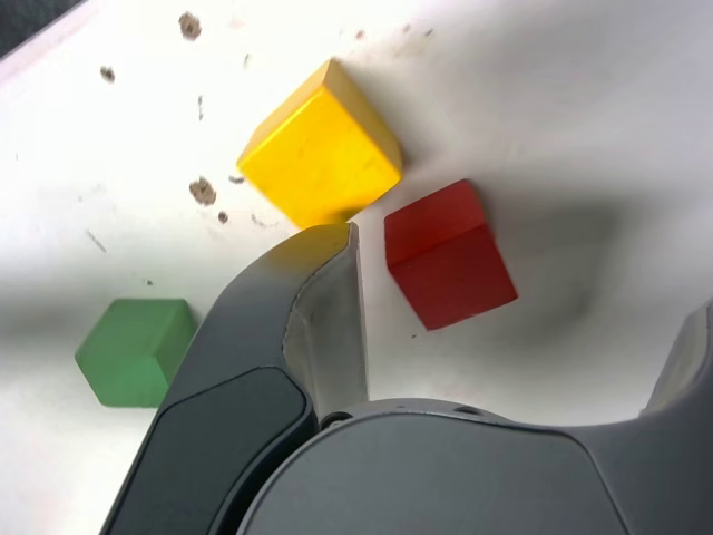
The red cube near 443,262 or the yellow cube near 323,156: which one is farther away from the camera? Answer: the red cube
